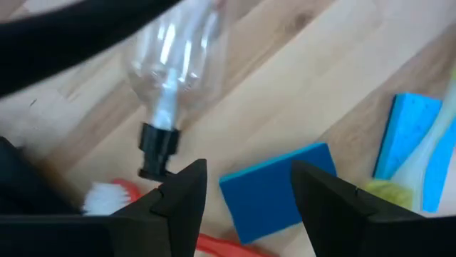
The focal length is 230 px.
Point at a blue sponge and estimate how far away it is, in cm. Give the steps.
Location: (257, 191)
Endpoints: (271, 159), (294, 223)
Apparent size = √((294 − 271)² + (223 − 159)²) = 68 px
Actual size ≈ 6.5 cm
Depth = focal length × actual size / apparent size = 230 × 6.5 / 68 = 22.0 cm
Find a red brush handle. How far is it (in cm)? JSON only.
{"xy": [225, 245], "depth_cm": 21.9}
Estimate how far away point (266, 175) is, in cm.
21.1
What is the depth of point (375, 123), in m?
0.223
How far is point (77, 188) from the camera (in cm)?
21.8
